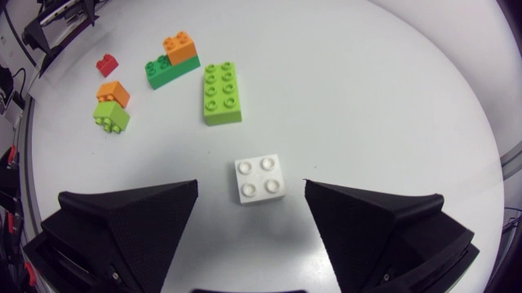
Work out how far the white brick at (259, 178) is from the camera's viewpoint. 12.6 cm.
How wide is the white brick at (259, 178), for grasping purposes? 3.2 cm.
